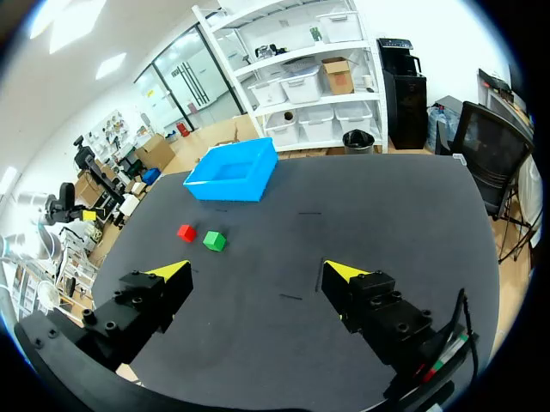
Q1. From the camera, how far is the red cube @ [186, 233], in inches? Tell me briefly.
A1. The red cube @ [186, 233] is at a depth of 15.8 inches.

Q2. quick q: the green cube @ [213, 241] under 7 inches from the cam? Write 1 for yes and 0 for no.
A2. 0

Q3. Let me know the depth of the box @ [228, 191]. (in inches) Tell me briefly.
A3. The box @ [228, 191] has a depth from the camera of 16.7 inches.

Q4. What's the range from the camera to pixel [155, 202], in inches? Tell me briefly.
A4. From the viewpoint of this photo, pixel [155, 202] is 24.9 inches away.

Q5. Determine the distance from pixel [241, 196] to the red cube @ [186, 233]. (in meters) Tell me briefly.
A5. Taking depth into account, pixel [241, 196] and the red cube @ [186, 233] are 0.157 meters apart.

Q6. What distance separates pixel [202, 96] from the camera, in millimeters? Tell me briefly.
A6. Along the camera's viewing axis, pixel [202, 96] is 3261 millimeters out.

